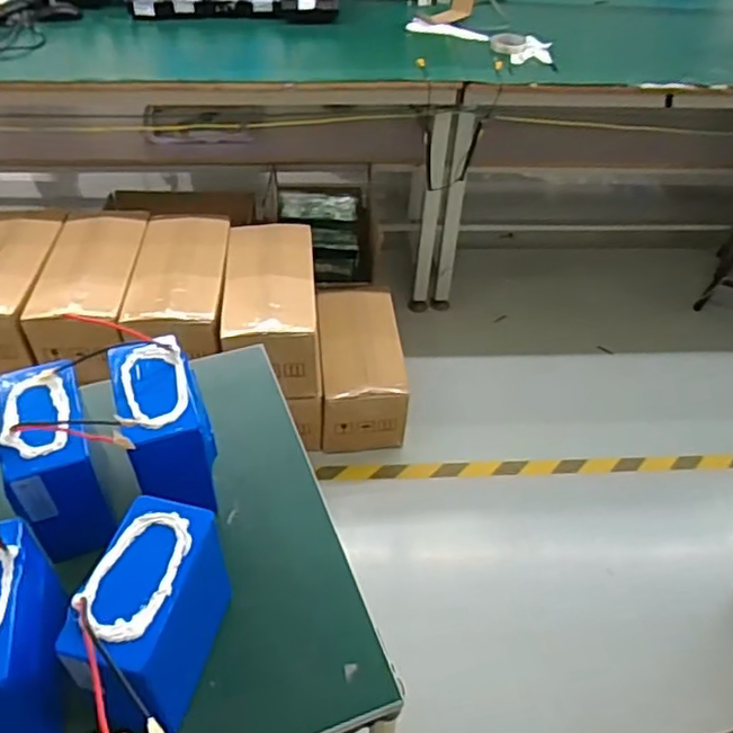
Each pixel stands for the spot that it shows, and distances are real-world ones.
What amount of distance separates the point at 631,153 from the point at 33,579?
1621 mm

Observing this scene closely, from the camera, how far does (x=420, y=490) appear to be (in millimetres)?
1622

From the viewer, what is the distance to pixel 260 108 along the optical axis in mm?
2053

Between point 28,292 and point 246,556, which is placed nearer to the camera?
point 246,556

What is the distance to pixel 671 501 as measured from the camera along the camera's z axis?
1.469 meters

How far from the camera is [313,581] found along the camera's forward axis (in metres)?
0.695

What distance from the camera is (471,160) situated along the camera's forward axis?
1679 millimetres

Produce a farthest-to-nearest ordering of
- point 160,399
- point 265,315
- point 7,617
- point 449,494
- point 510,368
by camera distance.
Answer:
point 510,368
point 449,494
point 265,315
point 160,399
point 7,617

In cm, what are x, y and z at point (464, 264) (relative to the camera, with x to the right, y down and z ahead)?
(28.5, -29.8, 197.8)

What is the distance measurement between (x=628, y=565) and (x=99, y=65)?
1864mm

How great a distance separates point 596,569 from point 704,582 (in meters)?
0.219

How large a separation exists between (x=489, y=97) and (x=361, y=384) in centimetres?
71.1

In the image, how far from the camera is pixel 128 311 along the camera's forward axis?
4.742 ft

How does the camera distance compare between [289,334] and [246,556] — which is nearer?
[246,556]

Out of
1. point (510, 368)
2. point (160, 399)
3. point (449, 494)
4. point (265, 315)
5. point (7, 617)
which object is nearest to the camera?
point (7, 617)

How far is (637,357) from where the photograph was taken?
2.007m

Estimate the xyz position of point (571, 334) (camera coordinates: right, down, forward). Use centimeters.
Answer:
(60.0, -9.3, 199.7)

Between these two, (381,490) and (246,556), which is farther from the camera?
(381,490)

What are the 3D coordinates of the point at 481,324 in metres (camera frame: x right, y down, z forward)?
(0.345, -0.125, 2.047)

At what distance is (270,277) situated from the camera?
4.968ft

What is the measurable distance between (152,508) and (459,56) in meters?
1.448

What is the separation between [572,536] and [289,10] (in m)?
1.486

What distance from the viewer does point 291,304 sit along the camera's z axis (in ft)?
4.680
